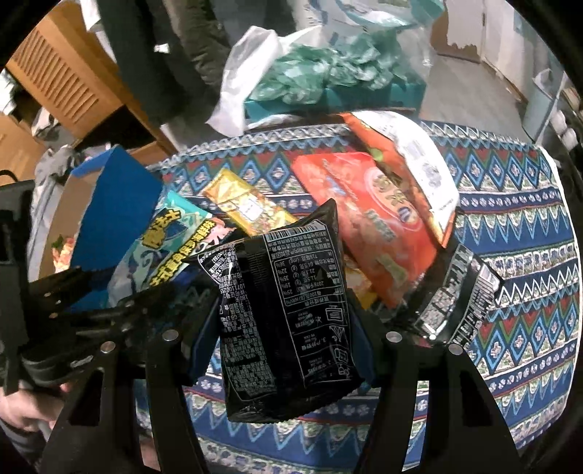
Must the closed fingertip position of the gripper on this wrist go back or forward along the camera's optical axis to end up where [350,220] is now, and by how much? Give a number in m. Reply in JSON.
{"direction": "forward", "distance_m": 0.046}

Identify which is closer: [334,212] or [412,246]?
[334,212]

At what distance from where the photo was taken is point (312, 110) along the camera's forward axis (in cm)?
35.6

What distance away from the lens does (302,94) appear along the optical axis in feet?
0.92

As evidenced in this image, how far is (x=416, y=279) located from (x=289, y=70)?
0.33 metres

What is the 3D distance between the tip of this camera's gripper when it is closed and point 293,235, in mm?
44

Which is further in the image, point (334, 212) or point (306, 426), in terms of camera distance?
point (306, 426)

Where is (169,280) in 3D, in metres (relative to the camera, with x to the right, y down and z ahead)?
(-0.088, 0.035, 0.158)

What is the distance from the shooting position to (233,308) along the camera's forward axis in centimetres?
9.7

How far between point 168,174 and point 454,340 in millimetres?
421

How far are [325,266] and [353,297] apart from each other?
0.02m

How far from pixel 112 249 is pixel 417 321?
352mm

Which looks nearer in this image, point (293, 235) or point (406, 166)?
point (293, 235)

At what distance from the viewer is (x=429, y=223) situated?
0.16 metres

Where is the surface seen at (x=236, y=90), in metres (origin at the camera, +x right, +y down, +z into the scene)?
(-0.087, -0.279, 0.360)

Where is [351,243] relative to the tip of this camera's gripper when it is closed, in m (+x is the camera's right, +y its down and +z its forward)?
(0.054, -0.030, 0.046)

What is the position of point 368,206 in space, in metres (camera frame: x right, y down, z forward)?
(0.073, -0.024, 0.179)

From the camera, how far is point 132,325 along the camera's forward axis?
10.9cm

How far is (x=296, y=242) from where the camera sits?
10.4 centimetres

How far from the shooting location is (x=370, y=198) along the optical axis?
183mm

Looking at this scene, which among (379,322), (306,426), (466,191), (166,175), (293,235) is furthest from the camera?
(166,175)

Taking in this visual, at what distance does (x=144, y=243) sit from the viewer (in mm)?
180

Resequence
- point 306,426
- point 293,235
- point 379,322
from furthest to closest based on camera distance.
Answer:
1. point 306,426
2. point 293,235
3. point 379,322

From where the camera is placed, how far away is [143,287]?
0.16 m

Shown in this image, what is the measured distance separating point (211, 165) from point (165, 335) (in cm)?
26.1

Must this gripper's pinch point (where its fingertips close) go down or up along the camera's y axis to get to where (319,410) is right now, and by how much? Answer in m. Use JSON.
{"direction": "down", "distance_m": 0.120}

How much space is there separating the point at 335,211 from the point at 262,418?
0.12 metres
